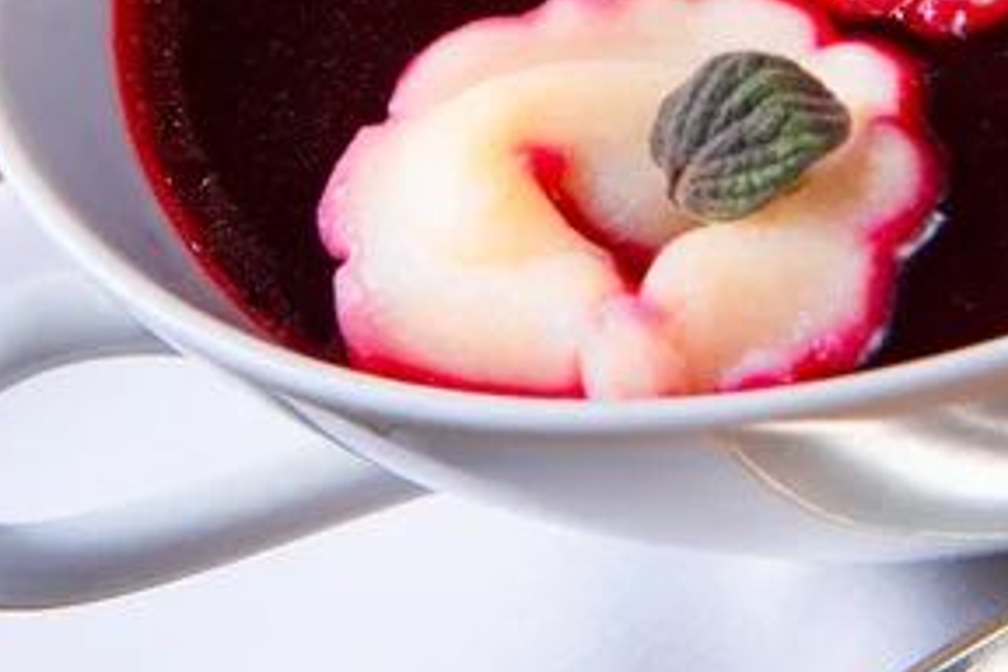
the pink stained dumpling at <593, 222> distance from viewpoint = 26 cm
